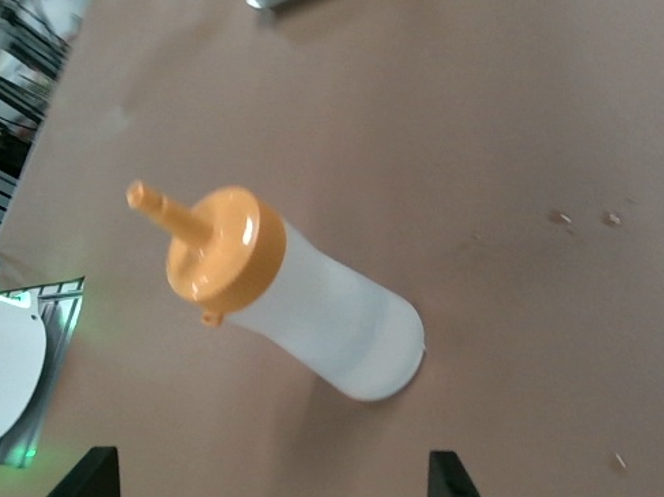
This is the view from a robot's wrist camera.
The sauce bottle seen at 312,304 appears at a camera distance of 0.228 metres.
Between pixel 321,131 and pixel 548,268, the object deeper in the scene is pixel 321,131.
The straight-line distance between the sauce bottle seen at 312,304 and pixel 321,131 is 0.262 metres.
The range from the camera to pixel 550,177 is 0.328 metres.
